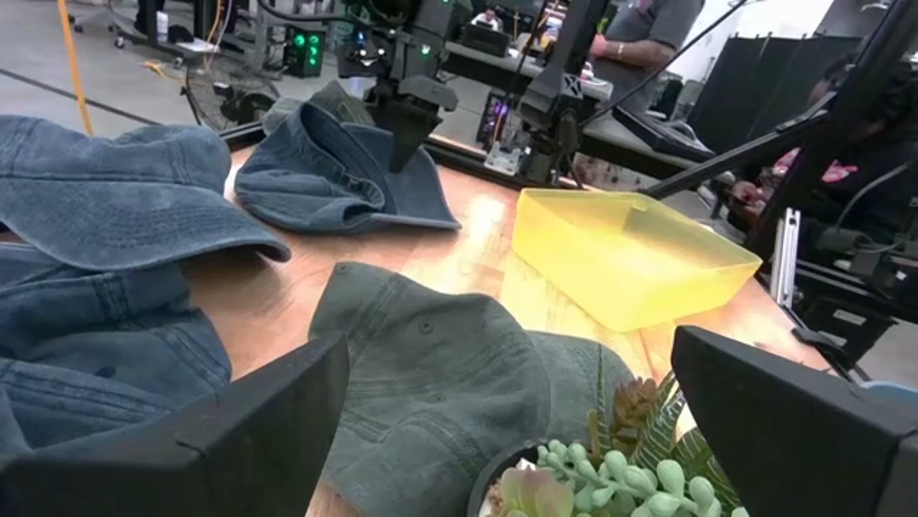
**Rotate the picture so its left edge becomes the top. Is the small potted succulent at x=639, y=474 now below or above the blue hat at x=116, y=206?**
below

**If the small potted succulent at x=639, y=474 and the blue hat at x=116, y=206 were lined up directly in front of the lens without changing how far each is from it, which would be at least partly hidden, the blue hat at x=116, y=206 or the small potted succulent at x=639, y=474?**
the blue hat

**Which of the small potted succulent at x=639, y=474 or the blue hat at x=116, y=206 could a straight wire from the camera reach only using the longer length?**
the blue hat

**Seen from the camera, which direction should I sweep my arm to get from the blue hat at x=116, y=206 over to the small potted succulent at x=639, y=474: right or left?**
right

